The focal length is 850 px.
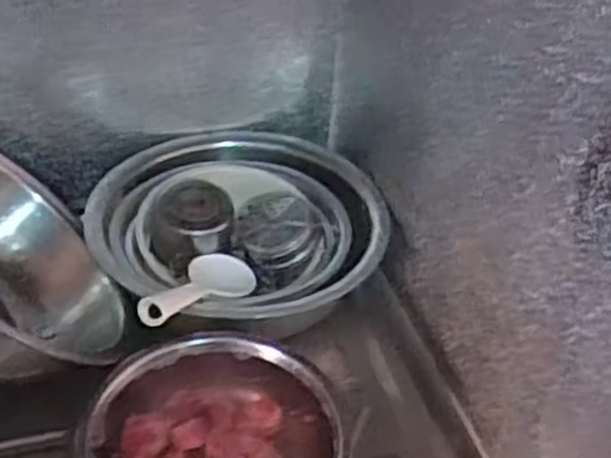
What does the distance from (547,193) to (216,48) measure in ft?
1.756

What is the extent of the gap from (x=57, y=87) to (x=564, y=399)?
26.88 inches

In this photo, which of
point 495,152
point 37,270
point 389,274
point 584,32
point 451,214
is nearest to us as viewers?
point 584,32

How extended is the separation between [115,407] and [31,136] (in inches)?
15.45

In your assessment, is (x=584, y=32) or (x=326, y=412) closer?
(x=584, y=32)

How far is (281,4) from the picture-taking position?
106.1 centimetres

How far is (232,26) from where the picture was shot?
1.055m

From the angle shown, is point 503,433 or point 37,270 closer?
point 503,433

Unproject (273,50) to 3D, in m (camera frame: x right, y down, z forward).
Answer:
(-0.042, -0.232, 1.100)

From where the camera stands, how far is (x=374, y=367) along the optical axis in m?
0.951

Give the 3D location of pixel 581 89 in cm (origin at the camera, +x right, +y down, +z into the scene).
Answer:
(19.4, -9.8, 60.3)

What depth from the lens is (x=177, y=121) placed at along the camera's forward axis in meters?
1.099

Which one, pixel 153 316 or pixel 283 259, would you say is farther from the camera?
pixel 283 259

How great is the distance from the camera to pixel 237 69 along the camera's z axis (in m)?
1.098

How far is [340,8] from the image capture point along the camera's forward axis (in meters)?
1.082

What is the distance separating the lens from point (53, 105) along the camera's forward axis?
103.5 cm

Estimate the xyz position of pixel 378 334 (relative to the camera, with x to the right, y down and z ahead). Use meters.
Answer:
(0.087, 0.127, 1.019)

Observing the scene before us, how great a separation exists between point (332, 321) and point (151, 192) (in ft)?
0.858

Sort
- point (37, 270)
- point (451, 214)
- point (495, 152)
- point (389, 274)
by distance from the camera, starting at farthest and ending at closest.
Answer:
point (389, 274) > point (37, 270) > point (451, 214) > point (495, 152)

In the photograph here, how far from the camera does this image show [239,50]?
3.551ft

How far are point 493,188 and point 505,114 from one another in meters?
0.073

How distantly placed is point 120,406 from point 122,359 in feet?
0.150

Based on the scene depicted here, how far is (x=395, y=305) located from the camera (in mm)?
1043
